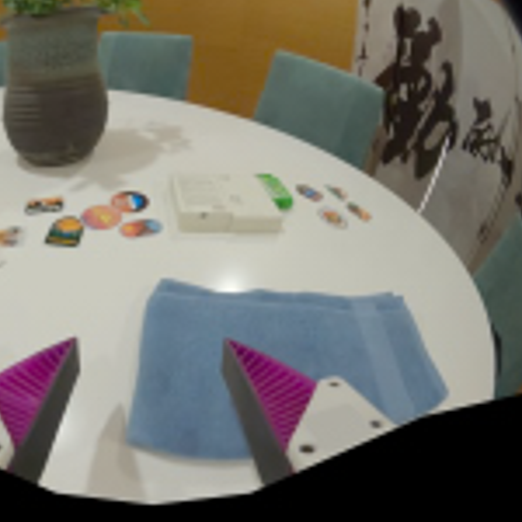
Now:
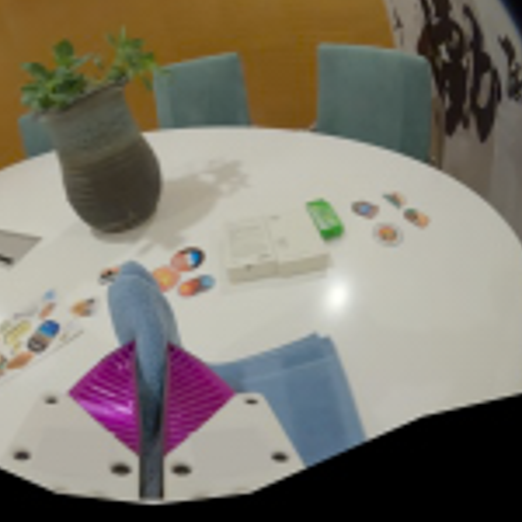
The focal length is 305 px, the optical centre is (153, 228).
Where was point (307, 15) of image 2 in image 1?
[267, 26]
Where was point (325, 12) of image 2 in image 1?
[286, 28]
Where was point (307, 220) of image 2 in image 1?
[259, 187]
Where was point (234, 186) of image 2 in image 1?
[177, 147]
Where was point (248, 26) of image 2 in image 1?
[204, 20]
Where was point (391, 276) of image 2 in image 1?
[339, 253]
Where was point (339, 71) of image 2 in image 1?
[290, 78]
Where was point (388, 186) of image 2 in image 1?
[330, 180]
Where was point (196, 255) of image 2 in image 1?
[139, 199]
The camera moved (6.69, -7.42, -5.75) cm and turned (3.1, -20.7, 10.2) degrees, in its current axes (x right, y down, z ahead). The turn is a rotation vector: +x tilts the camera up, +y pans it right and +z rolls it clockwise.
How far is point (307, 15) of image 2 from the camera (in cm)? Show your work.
Same point in image 1: (267, 26)
Lens distortion: too large to triangulate
Estimated depth ≈ 163.3 cm
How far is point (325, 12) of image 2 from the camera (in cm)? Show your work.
Same point in image 1: (286, 28)
Lens distortion: too large to triangulate
Estimated depth ≈ 151.4 cm
